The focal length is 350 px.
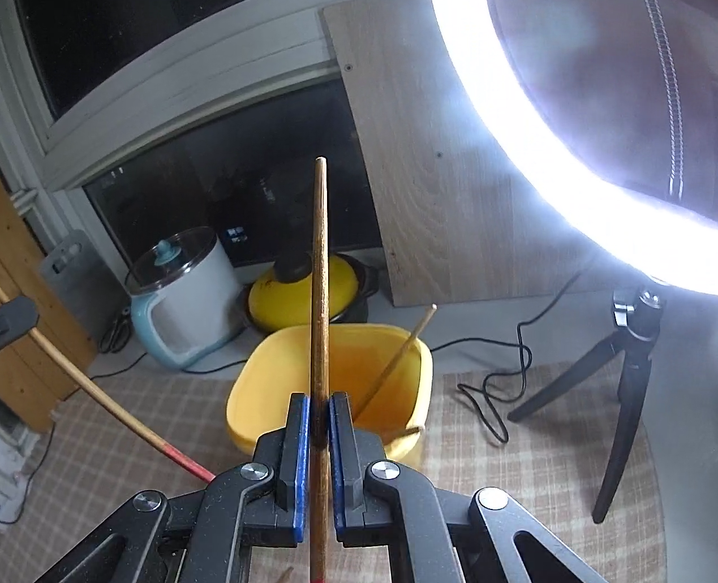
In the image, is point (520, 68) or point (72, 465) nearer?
point (520, 68)

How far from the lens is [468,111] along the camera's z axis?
1.136 ft

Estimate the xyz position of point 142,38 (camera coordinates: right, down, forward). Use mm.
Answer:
(-311, -398, 347)

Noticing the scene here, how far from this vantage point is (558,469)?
26.5cm

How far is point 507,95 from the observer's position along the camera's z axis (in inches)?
6.00

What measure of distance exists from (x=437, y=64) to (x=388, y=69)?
0.179 ft

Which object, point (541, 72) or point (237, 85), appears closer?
point (541, 72)

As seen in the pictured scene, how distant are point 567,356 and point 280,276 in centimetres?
36.9

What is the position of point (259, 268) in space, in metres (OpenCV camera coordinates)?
(-0.186, -0.045, 0.641)

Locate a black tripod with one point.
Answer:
[626,367]

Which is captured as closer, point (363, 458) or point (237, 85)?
point (363, 458)

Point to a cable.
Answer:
[495, 396]

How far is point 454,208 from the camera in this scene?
41.3 centimetres

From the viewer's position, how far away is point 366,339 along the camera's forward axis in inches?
10.92

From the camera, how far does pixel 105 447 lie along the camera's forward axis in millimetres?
381

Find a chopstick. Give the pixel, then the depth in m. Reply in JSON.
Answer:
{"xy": [396, 356], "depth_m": 0.255}

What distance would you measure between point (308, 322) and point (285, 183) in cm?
26.7

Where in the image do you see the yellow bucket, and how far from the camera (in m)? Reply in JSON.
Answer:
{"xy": [269, 390], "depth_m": 0.281}

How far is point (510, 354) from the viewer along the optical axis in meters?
0.391

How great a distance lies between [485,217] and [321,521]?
0.390m

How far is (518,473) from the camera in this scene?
0.904 ft
